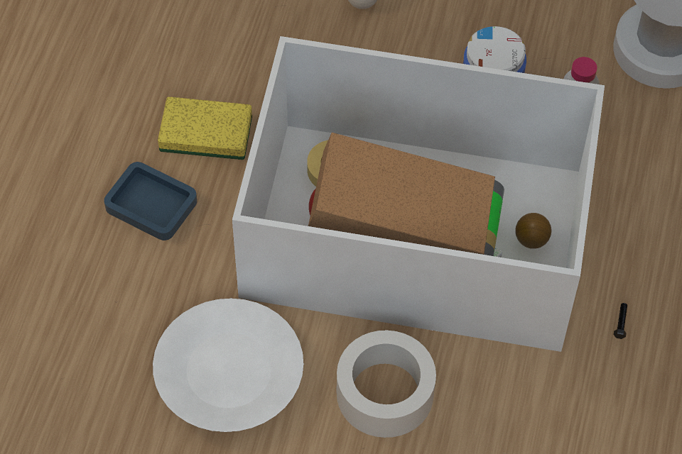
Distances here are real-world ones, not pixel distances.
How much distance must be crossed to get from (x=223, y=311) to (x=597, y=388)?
43.7cm

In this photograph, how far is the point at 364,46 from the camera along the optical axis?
2.192 meters

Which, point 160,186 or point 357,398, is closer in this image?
point 357,398

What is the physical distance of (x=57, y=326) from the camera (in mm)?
1966

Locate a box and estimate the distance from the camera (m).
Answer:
(401, 196), 1.885 m

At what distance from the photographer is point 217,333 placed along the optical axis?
6.422ft

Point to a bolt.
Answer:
(621,322)

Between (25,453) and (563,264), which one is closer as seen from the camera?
(25,453)

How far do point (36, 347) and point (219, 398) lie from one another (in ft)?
0.732

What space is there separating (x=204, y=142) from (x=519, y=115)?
1.266 feet

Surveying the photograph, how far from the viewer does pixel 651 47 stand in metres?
2.139

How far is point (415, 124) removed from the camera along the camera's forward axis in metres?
2.066

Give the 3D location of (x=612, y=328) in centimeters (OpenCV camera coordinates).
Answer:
(31.5, 11.8, 197.2)

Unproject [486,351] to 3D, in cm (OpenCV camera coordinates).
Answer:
(16.8, 14.4, 195.4)

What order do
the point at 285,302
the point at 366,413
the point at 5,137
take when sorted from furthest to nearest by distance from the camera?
1. the point at 5,137
2. the point at 285,302
3. the point at 366,413

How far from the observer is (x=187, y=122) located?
209.4 cm

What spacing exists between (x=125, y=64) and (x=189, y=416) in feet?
1.701

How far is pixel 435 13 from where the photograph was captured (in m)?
2.222

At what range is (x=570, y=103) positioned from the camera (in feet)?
6.485
